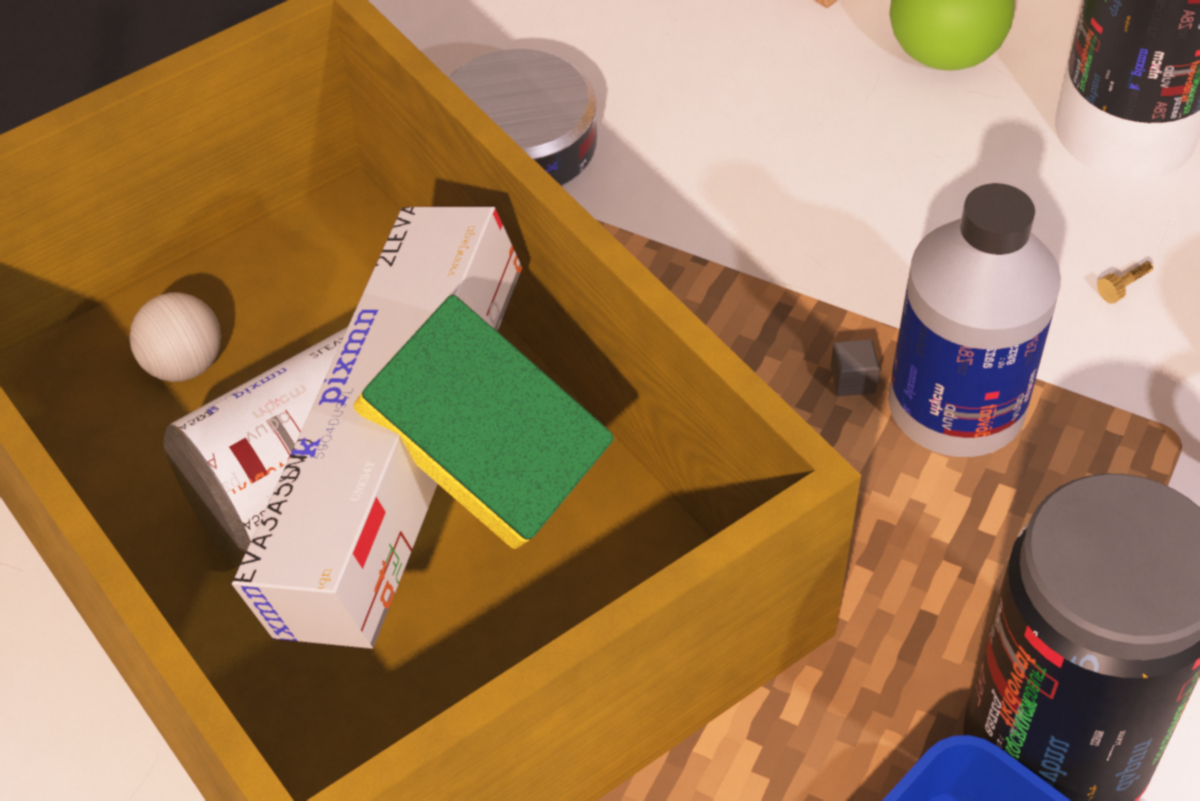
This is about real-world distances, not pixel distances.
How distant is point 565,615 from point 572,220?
173 millimetres

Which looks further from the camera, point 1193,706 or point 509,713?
point 1193,706

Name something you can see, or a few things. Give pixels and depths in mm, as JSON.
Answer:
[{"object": "block", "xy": [854, 368], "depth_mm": 890}, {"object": "jar", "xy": [1094, 637], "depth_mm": 657}]

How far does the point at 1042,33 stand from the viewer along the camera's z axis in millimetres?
1065

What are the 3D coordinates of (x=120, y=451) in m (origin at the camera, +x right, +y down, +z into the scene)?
(-0.227, 0.024, 0.887)

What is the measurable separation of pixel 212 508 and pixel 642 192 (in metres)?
0.306

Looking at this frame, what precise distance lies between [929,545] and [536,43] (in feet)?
1.282

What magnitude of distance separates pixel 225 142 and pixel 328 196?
0.259ft

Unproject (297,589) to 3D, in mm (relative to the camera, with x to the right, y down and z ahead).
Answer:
(-113, 71, 703)

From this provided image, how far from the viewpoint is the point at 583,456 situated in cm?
75.0

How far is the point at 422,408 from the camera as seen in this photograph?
73.5cm

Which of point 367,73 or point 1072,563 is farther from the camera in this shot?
point 367,73

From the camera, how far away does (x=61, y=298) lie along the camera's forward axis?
924mm

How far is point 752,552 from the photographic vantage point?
71.2 cm

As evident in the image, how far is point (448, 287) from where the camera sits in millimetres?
784

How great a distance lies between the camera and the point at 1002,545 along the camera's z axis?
0.850 meters

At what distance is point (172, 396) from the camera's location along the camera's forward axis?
90.7 centimetres
